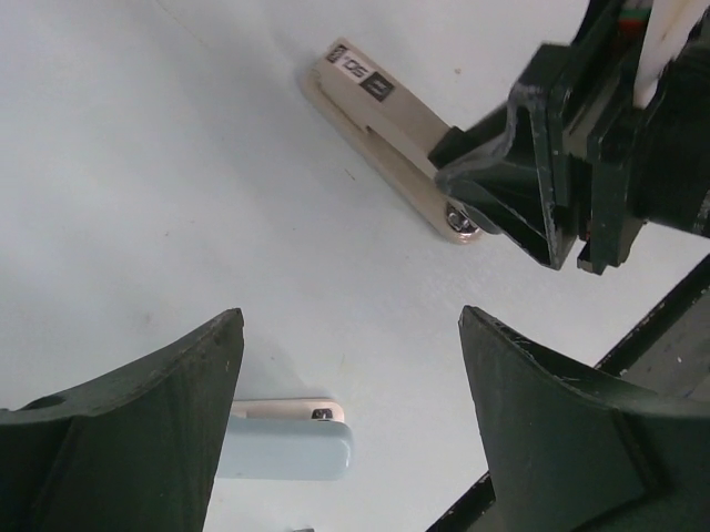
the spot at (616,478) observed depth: 67mm
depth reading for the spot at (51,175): 228mm
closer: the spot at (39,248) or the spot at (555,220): The spot at (555,220)
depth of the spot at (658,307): 349mm
